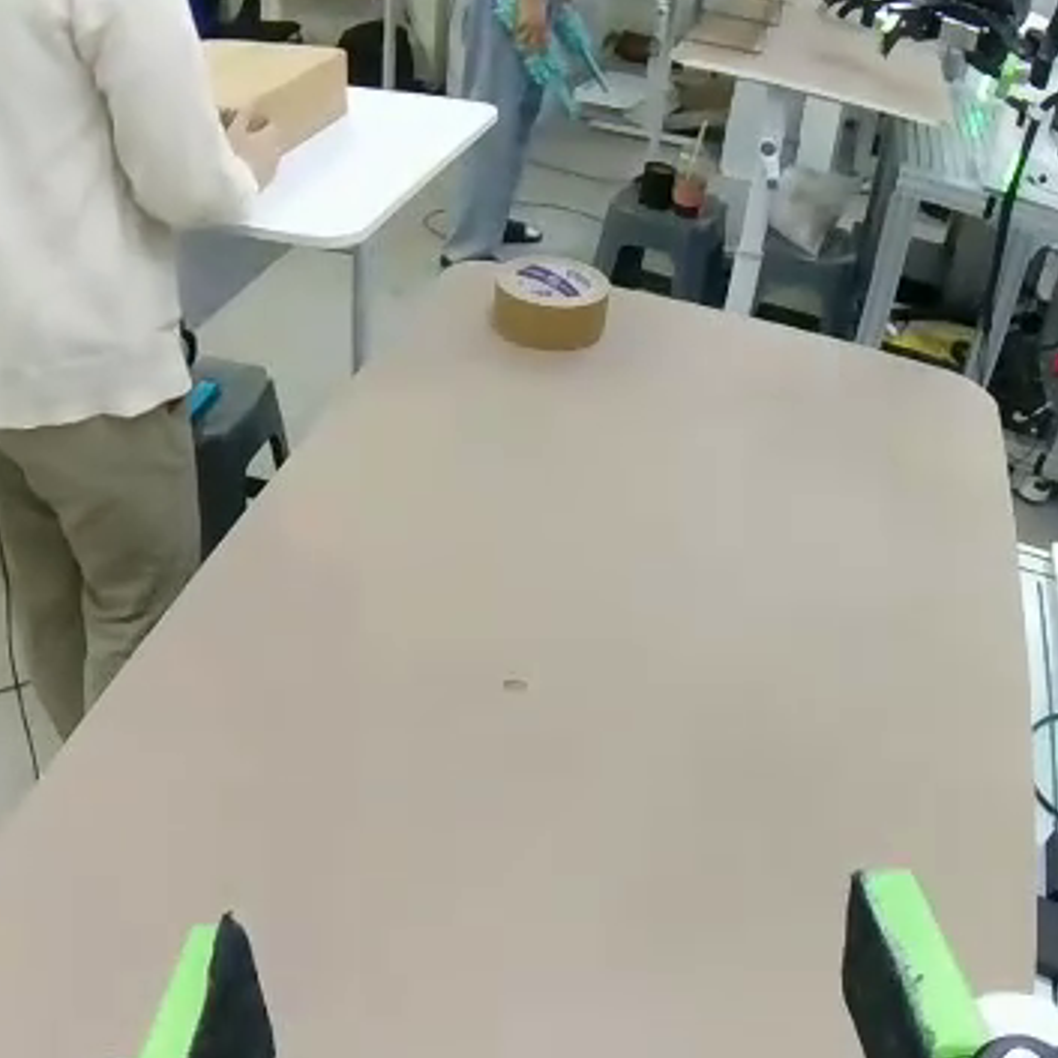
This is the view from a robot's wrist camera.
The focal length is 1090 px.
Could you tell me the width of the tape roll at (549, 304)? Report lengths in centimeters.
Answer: 10.7cm
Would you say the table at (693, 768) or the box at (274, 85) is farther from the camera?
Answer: The box
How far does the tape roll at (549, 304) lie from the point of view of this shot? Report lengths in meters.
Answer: 0.978m
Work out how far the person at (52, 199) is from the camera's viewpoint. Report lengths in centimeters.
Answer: 89.7cm
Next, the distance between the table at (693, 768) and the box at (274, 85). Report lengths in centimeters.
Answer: 109.2cm
